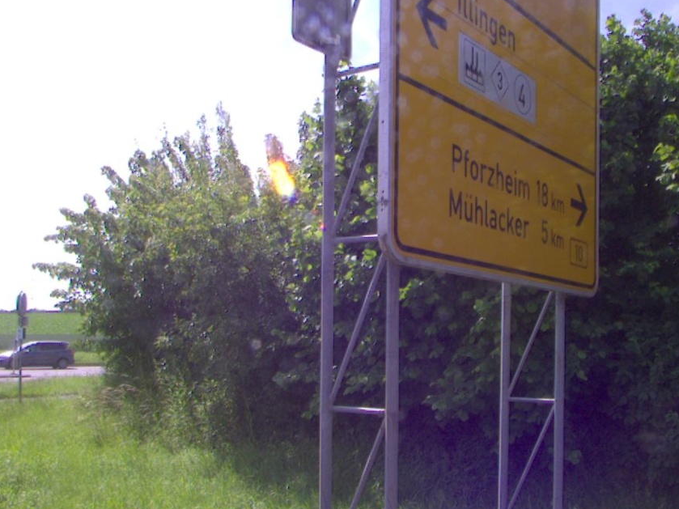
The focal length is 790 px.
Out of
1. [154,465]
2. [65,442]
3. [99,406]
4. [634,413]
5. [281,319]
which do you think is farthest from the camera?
[99,406]

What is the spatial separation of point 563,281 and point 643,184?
373 cm

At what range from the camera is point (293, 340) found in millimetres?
9483

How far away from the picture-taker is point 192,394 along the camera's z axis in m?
13.0

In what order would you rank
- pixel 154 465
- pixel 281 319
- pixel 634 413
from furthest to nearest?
pixel 281 319, pixel 154 465, pixel 634 413

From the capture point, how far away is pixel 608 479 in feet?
24.6

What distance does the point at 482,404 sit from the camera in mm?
7543

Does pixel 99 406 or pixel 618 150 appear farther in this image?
pixel 99 406

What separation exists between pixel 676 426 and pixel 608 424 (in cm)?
201

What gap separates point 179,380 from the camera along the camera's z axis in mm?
11671

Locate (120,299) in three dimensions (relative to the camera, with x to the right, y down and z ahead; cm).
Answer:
(-382, 78, 1408)

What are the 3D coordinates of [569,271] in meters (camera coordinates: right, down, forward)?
(1.54, 0.11, 5.27)

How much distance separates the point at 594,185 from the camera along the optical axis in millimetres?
5680

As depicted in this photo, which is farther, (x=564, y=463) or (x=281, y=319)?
(x=281, y=319)

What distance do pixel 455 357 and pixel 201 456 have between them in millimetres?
3949

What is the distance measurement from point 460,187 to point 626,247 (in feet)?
15.7

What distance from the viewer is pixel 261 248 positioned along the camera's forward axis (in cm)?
1080

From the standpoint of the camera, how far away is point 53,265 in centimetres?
1589

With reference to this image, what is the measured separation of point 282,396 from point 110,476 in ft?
9.11

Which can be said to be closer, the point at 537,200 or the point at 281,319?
the point at 537,200

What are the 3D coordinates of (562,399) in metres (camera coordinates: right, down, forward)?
(2.02, 1.25, 7.01)

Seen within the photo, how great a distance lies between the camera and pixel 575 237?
5.39 metres

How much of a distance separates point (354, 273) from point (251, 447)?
11.4 ft
